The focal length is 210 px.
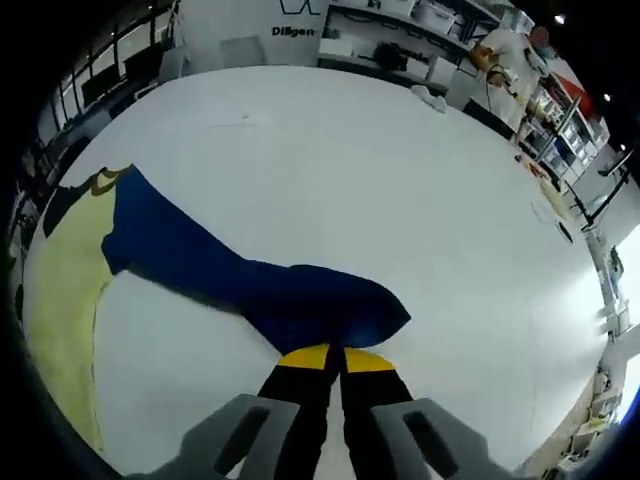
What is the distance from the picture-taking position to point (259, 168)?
24.2cm

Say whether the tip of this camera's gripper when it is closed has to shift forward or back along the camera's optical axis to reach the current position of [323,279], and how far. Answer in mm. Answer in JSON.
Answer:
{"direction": "forward", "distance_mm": 20}

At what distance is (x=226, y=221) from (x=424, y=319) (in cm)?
21.8

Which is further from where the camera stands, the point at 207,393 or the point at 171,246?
the point at 171,246

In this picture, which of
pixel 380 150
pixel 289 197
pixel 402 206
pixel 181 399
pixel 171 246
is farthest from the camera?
pixel 380 150

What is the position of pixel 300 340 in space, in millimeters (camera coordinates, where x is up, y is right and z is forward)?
(-61, -21, 132)

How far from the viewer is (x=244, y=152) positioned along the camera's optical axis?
0.838 feet

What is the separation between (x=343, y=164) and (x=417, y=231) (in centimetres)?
13.2

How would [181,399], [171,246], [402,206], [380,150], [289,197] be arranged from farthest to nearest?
[380,150] → [402,206] → [289,197] → [171,246] → [181,399]

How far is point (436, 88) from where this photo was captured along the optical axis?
1.338 m

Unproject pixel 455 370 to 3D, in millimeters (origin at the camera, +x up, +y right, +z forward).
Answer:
(-117, 120, 154)

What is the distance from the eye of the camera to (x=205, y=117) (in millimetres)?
307

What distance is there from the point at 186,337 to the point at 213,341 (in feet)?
0.087

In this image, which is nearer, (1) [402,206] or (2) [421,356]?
(2) [421,356]

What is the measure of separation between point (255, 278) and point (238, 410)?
0.369 feet

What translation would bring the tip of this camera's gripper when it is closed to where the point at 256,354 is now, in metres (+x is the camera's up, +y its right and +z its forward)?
(-0.025, -0.070, 0.014)

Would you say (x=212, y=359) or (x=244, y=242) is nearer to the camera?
(x=212, y=359)

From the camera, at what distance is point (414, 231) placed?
230 millimetres

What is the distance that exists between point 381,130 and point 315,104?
15.6 centimetres

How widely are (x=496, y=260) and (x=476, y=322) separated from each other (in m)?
0.114

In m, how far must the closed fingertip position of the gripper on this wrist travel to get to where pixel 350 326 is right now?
0.008

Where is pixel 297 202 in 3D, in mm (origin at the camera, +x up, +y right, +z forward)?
(52, -37, 222)

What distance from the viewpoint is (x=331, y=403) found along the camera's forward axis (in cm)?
13.0

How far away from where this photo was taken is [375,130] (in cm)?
34.6

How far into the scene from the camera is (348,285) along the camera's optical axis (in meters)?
0.142

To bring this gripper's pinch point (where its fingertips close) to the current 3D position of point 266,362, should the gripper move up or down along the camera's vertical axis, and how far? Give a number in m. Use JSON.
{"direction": "down", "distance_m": 0.031}

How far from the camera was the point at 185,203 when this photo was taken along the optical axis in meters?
0.198
